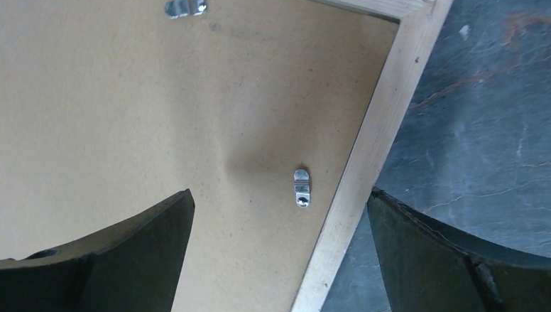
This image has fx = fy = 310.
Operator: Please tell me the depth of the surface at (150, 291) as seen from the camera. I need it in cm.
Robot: 10.1 centimeters
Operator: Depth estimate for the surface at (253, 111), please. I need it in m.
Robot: 0.167 meters
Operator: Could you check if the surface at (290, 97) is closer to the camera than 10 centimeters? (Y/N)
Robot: N
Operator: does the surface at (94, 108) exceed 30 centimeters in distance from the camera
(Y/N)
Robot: N
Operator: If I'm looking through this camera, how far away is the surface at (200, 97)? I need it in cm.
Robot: 17.3 centimeters
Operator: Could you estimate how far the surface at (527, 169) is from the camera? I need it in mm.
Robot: 141 millimeters
